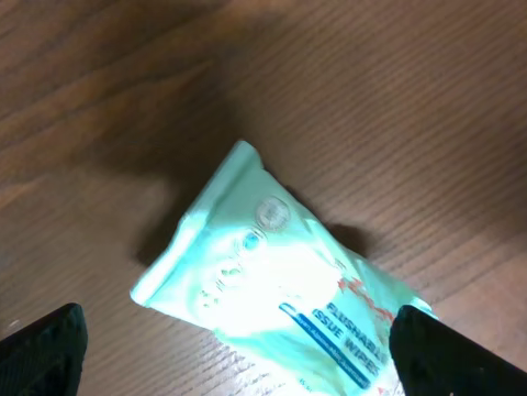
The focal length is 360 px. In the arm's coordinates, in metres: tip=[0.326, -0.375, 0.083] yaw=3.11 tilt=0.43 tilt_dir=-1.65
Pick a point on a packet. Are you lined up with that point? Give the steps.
Packet: at (254, 275)
Where the gripper would land: (231, 270)
Offset right in the image ≈ 0.010 m
Offset up in the image ≈ -0.002 m
Image right, in the arm's axes = (cos(yaw), sin(yaw)) = (cos(3.11), sin(3.11)) = (-1.000, 0.032)
Image up, in the arm's axes = (-sin(yaw), cos(yaw)) = (-0.032, -1.000)
Move = offset right × image right + offset up × image up = 0.010 × (-1.000, 0.032) + (-0.002) × (-0.032, -1.000) = (-0.010, 0.002) m
Target = tip + move = (0.326, -0.375) + (-0.010, 0.002) = (0.316, -0.373) m
Distance to move = √((-0.010)² + 0.002²) = 0.010 m
Lined up (within 0.02 m)? 0.010 < 0.02, so yes
